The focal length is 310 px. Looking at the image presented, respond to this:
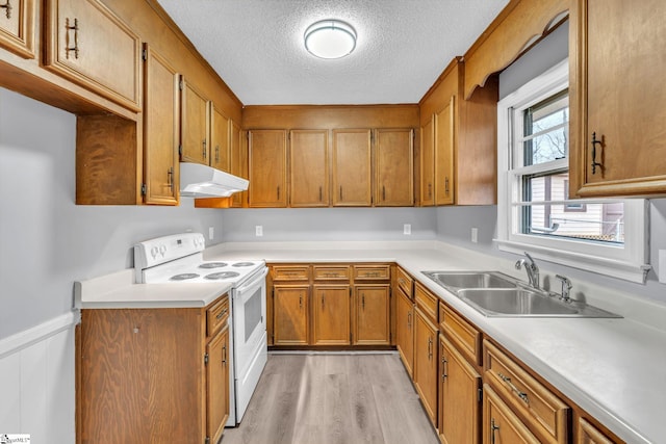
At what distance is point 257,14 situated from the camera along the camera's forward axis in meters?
1.70

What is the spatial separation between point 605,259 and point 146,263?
242 centimetres

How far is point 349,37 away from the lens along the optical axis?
186 centimetres

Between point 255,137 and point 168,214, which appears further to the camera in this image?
point 255,137

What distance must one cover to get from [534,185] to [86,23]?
247 centimetres

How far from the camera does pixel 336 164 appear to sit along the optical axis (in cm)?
321

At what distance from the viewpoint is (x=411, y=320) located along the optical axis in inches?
92.7

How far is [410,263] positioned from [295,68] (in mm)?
1767

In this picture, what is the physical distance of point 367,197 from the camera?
321 centimetres

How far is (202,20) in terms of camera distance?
177 centimetres

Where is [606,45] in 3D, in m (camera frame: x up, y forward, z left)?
(0.54, 0.96, -0.83)

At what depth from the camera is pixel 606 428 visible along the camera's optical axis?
0.74 m

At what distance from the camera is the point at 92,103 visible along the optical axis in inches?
49.8

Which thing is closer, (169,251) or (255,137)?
(169,251)

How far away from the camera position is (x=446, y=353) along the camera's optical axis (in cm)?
165

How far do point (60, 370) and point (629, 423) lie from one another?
2.03m

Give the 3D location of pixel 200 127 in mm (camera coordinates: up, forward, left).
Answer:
(675, 2238, 946)

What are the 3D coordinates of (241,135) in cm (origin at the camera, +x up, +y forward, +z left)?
(87, 317, 92)

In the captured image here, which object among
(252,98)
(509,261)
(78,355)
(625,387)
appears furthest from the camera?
(252,98)

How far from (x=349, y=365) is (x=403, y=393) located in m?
0.56

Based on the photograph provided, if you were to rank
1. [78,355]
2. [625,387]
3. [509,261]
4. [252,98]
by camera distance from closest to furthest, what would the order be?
[625,387], [78,355], [509,261], [252,98]

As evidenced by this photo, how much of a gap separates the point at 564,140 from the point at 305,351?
2567mm

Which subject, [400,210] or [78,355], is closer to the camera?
[78,355]
